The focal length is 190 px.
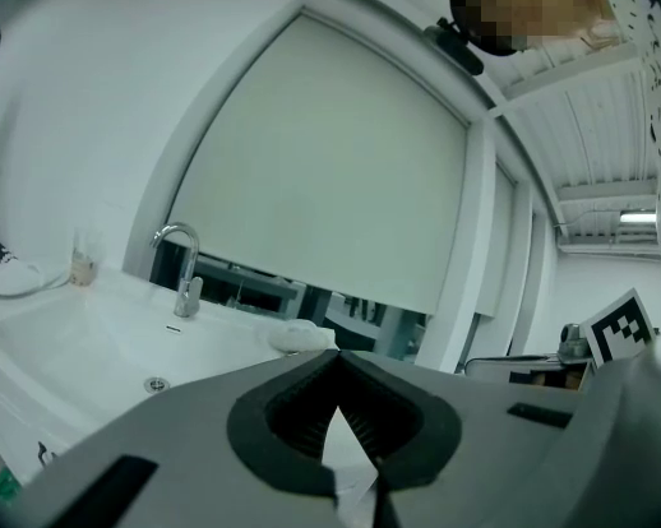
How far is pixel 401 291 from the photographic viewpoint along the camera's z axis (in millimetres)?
1014

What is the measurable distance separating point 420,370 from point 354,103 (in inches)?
46.34

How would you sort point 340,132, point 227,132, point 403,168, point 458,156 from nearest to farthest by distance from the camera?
1. point 227,132
2. point 340,132
3. point 403,168
4. point 458,156

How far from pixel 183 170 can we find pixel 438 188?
4.471 ft

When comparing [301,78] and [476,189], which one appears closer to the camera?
[301,78]

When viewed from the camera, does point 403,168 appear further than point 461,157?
No

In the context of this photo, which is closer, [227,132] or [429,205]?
[227,132]

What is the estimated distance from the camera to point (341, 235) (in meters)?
0.87

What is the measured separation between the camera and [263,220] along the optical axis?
0.75 metres

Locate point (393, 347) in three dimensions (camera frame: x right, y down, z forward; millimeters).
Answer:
(498, 668, 1422)

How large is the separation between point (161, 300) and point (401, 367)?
2.217ft

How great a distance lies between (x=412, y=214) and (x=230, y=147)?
0.96 meters

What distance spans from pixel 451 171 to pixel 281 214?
1.17 metres

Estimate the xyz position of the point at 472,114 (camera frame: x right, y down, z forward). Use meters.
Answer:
(1.158, -1.213, 1.087)

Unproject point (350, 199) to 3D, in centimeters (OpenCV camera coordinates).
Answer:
(9.2, -30.3, 86.8)

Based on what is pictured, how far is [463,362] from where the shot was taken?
1620 mm

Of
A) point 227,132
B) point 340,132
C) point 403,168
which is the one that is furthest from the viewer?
point 403,168

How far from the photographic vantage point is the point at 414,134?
97.8cm

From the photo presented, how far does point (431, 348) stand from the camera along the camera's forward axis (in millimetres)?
1067

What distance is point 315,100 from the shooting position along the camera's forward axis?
2.503 feet

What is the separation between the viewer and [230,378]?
2.76 inches

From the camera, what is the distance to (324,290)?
0.92 m

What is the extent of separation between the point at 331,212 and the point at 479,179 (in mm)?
1098
